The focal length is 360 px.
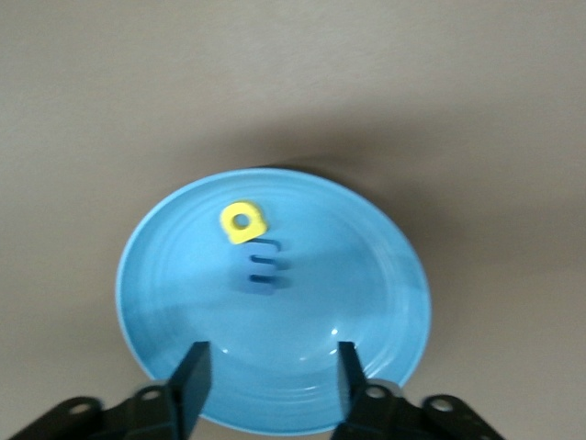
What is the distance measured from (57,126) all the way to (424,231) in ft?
0.772

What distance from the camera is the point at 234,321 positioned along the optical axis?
24.7cm

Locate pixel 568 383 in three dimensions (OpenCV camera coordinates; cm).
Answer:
(20.3, 12.1, 25.8)

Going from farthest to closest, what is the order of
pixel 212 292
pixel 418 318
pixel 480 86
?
pixel 212 292
pixel 418 318
pixel 480 86

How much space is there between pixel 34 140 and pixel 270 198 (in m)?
0.151

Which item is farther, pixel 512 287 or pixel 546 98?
pixel 512 287

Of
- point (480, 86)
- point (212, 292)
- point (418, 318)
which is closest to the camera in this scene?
point (480, 86)

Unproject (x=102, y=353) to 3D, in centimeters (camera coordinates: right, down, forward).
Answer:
(-14.8, 10.3, 27.4)

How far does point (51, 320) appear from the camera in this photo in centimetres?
26.6

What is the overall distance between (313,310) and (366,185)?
91 millimetres

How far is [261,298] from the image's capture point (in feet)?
0.786

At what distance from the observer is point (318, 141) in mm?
209

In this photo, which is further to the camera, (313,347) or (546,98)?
(313,347)

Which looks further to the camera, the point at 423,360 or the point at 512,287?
the point at 423,360

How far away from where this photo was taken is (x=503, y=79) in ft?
0.630

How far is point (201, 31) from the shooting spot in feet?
0.634

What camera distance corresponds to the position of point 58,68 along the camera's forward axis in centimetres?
20.4

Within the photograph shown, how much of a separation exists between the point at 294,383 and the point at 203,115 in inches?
7.75

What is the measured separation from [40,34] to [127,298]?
6.32 inches

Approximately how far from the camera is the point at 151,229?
21.6 cm

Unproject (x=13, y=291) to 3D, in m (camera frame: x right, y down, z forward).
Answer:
(-0.205, 0.052, 0.259)

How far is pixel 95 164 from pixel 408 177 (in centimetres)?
19.3

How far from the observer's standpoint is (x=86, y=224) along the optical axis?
0.237 m
